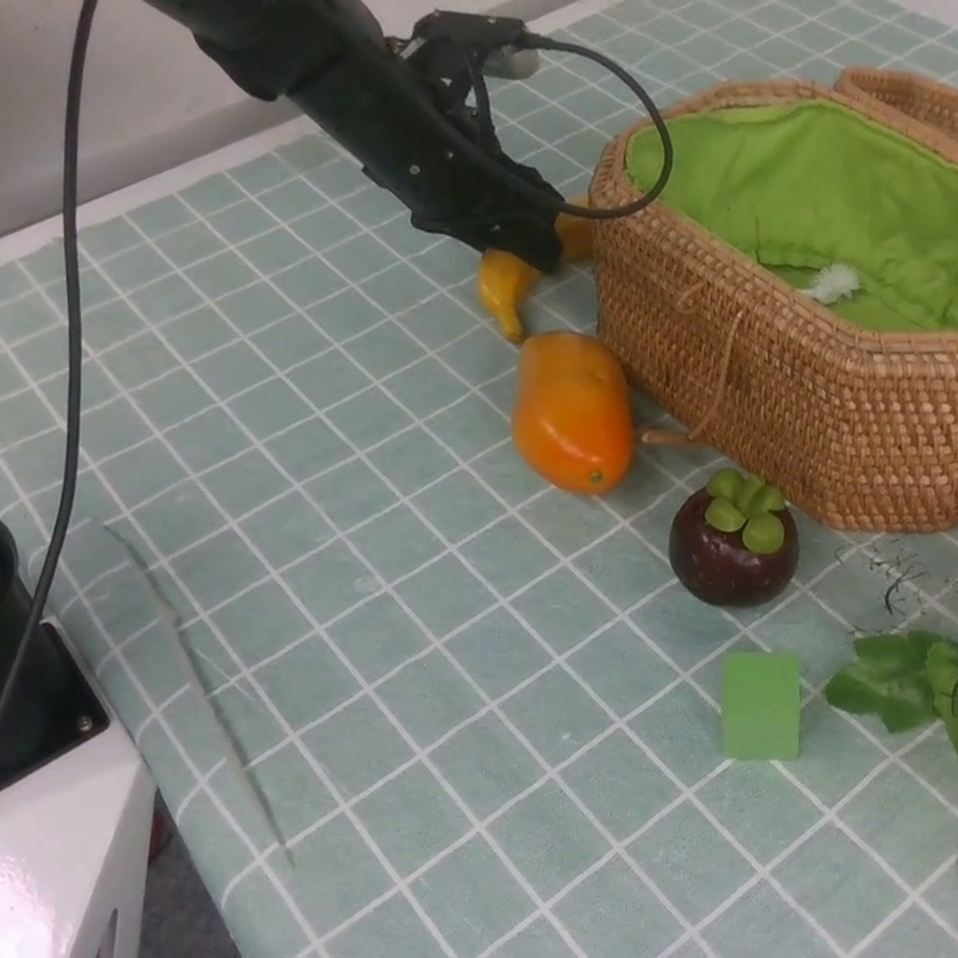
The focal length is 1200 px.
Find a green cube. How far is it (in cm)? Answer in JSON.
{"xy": [760, 673], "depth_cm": 53.9}
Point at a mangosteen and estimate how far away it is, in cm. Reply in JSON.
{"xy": [731, 530], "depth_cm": 57.3}
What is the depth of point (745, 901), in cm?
50.2
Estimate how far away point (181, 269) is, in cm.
84.4
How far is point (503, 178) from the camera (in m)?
0.65
